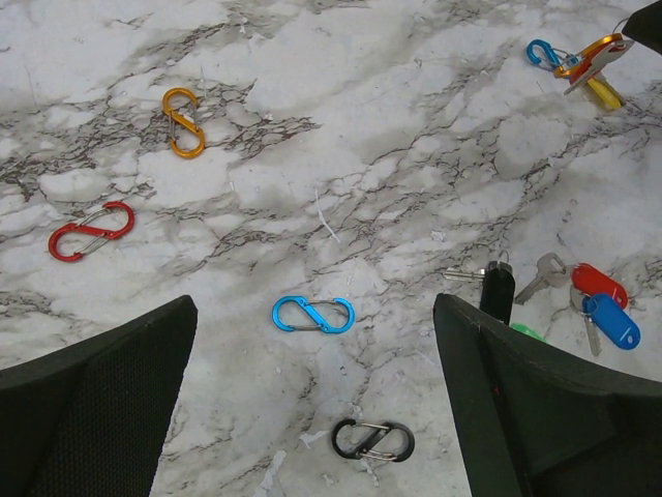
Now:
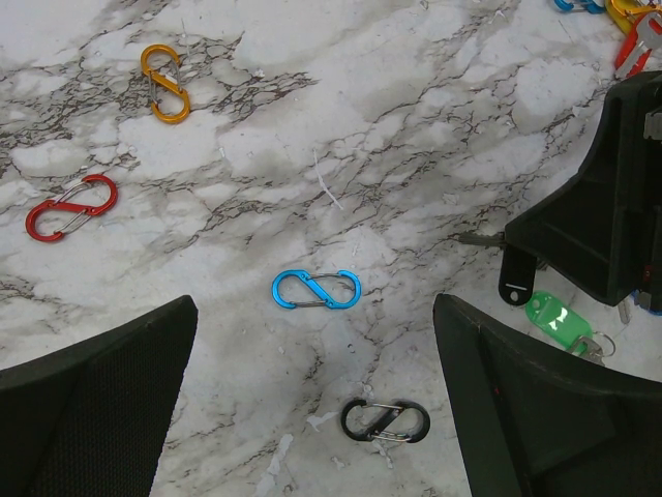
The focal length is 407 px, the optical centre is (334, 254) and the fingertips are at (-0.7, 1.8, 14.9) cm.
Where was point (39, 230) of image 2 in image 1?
[60, 250]
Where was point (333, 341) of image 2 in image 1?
[327, 363]
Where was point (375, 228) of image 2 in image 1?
[369, 260]
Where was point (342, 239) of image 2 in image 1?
[338, 269]
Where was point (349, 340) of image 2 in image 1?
[341, 363]
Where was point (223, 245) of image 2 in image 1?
[229, 271]
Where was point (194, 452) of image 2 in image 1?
[193, 465]
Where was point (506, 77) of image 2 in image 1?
[489, 128]
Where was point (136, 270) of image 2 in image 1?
[147, 291]
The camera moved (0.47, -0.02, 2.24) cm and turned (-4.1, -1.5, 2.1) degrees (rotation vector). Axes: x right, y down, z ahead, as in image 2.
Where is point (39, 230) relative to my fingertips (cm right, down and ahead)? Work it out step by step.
Match in image 1: (60, 250)
Lens distortion: small
With the camera's turn undone = (60, 250) rotated by (4.1, 1.5, -2.1) degrees = (74, 231)
Disparity in x = 74 − 39 = 35 px
Pixels from centre = 74 − 334 = -260 px
Depth = (focal length × move right − pixels from centre × move ahead) / disparity = (407 × 0.47 − (-260) × 2.24) / 35 = (191.29 − (-582.4)) / 35 = 773.69 / 35 = 22.1 cm
Right of the camera ≈ -16.3 cm
Down from the camera ≈ -1.3 cm
Offset = (right, down, depth) − fingertips = (-16.3, -1.3, 22.1) − (-0.7, 1.8, 14.9) = (-15.6, -3.1, 7.2) cm
Between the fingers? no
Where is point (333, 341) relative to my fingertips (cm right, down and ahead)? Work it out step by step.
Match in image 1: (327, 363)
Lens distortion: small
With the camera's turn undone = (327, 363) rotated by (4.1, 1.5, -2.1) degrees = (341, 332)
Disparity in y = 332 − 341 = -9 px, too small to triangulate
Depth ≈ 23.6 cm
Right of the camera = (x − centre x) × depth / focal length = (333 − 334) × 23.6 / 407 = -0.1 cm
Down from the camera = (y − centre y) × depth / focal length = (341 − 254) × 23.6 / 407 = 5.0 cm
Offset = (right, down, depth) − fingertips = (-0.1, 5.0, 23.6) − (-0.7, 1.8, 14.9) = (0.6, 3.2, 8.7) cm
Between the fingers? no
